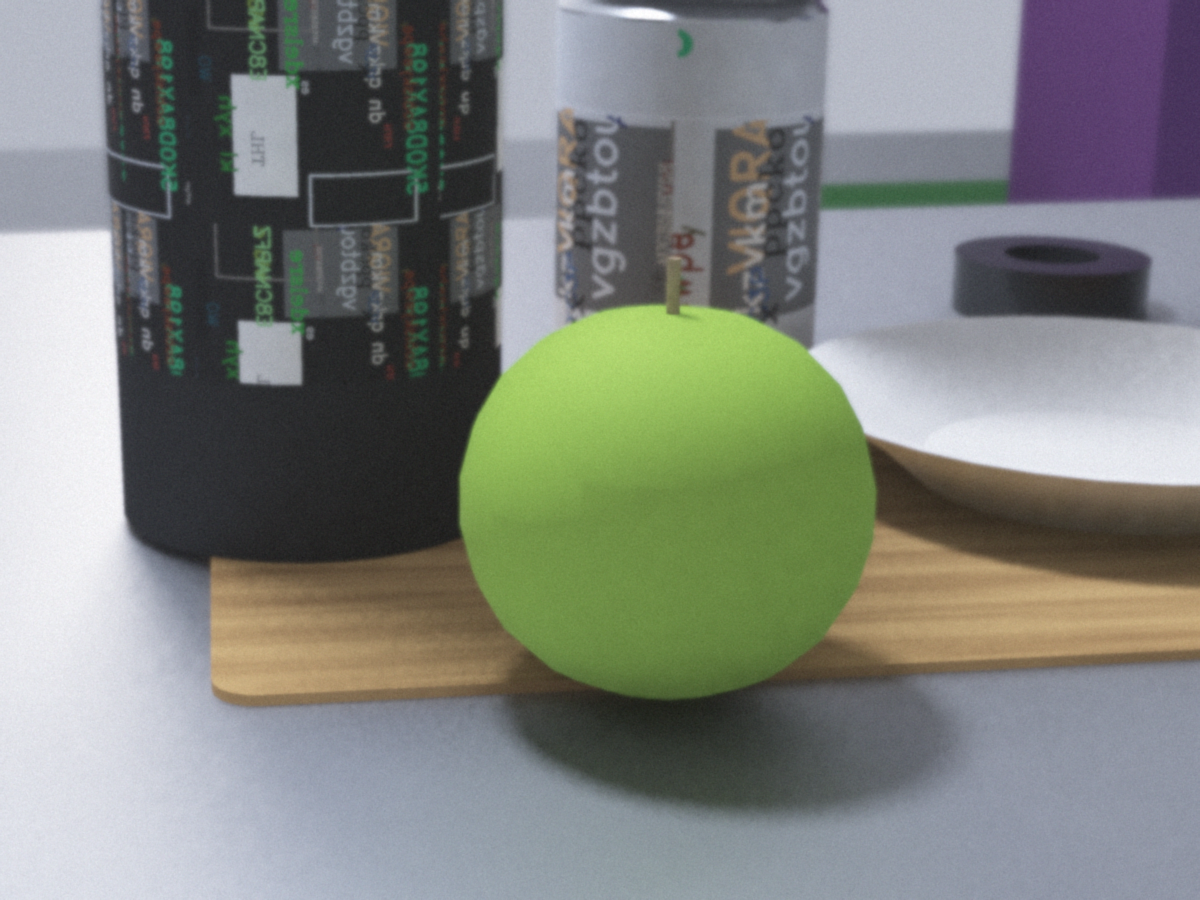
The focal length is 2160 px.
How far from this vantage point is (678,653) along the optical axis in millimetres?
372

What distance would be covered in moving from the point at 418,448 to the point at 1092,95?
184.0cm

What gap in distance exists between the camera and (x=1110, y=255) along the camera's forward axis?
72.3cm

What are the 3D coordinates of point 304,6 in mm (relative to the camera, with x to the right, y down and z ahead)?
(-59, -89, 432)

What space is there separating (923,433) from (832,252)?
0.883ft

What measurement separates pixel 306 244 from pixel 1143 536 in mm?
201

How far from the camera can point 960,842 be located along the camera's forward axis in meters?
0.35

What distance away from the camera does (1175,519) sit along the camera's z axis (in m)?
0.49

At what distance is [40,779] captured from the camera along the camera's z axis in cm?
36.7

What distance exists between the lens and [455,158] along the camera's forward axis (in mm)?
458

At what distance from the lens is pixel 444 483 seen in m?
0.48

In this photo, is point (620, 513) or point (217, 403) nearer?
point (620, 513)

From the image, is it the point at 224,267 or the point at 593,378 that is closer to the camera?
the point at 593,378

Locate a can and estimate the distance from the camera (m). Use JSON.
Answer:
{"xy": [690, 157], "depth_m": 0.562}

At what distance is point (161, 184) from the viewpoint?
0.45 meters

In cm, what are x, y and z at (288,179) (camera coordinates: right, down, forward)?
(-6.4, -5.5, 44.2)

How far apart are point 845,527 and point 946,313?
0.36 meters
